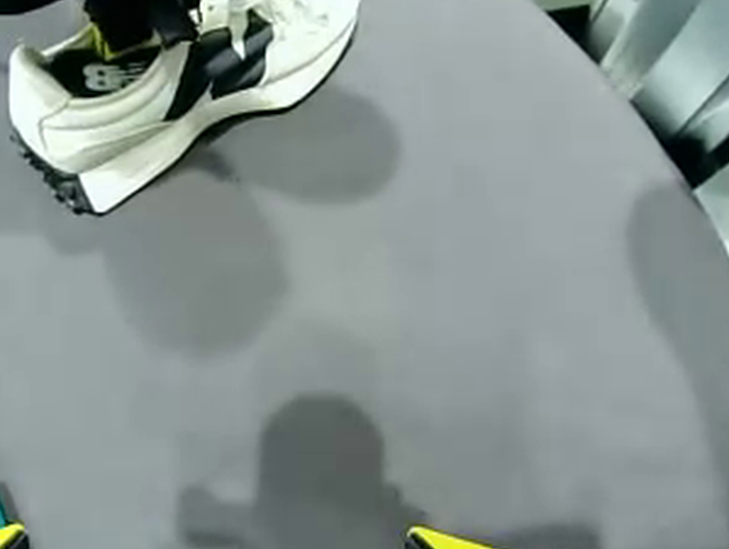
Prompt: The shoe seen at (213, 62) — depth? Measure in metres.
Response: Maybe 0.298 m.

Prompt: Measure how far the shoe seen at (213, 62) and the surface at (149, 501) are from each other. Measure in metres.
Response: Close to 0.271 m.

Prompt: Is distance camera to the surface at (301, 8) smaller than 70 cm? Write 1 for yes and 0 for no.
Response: 1

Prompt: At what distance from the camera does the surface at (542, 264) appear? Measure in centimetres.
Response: 35.8 cm, roughly.

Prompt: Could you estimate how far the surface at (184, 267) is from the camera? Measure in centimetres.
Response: It's 31.3 cm away.

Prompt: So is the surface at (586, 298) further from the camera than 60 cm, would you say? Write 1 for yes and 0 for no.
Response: 0

